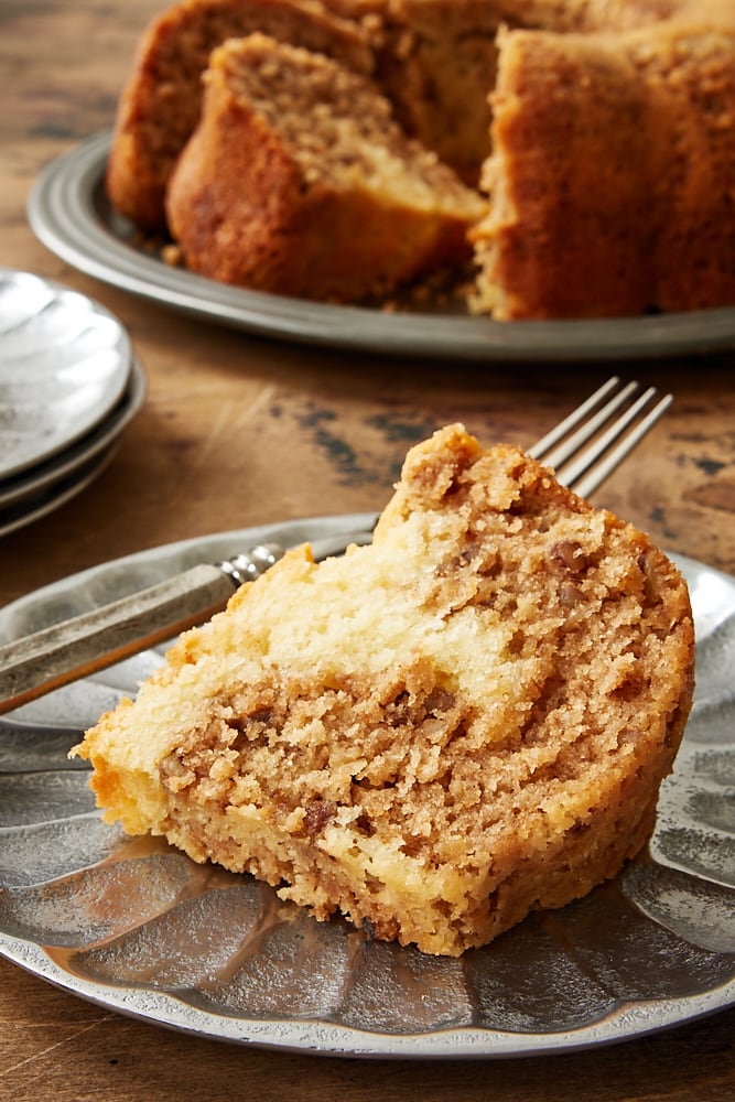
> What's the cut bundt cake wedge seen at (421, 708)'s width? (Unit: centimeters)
approx. 6.0 centimetres
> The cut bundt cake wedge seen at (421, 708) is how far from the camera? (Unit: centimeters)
approx. 31.2 centimetres
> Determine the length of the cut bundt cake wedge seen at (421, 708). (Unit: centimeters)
approx. 9.1 centimetres
